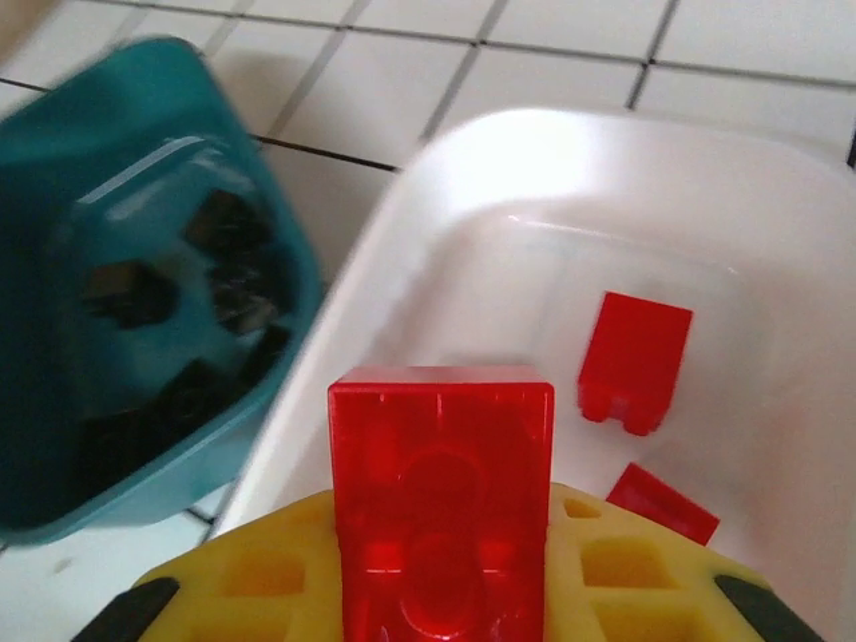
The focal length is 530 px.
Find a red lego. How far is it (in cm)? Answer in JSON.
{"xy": [442, 488], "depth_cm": 6.6}
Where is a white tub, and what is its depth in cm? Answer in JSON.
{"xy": [535, 187], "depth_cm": 22.9}
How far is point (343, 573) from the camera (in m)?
0.070
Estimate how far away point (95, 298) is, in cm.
25.9
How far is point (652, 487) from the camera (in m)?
0.176
